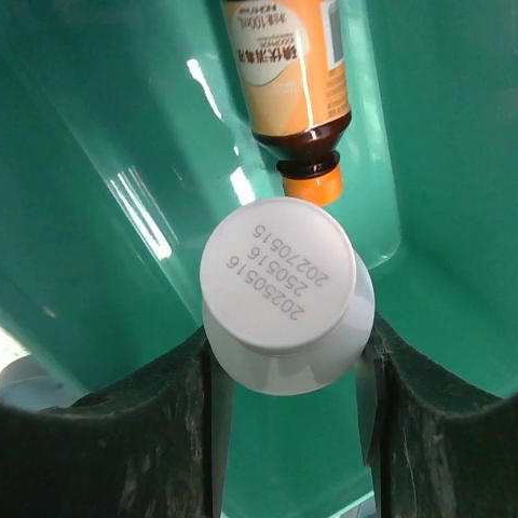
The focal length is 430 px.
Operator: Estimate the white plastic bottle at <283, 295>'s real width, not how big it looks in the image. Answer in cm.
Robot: roughly 4.4 centimetres
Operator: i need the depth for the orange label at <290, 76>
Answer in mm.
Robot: About 155 millimetres from the camera.
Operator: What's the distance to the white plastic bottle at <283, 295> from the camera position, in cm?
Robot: Somewhere near 8.1 centimetres.
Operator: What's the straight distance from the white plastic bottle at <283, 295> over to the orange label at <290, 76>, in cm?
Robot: About 10.5 centimetres apart.
